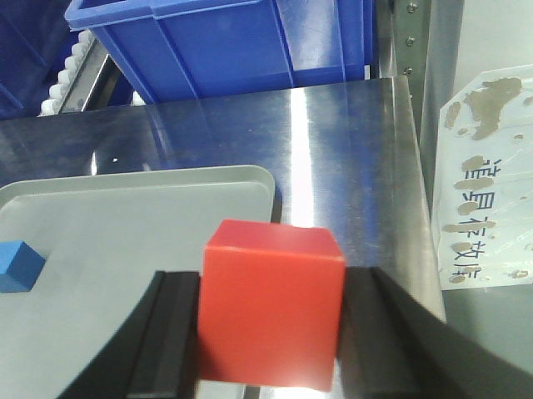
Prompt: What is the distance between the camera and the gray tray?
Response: 412 mm.

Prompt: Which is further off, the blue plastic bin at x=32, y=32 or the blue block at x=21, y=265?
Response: The blue plastic bin.

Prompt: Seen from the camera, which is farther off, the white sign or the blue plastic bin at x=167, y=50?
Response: The white sign.

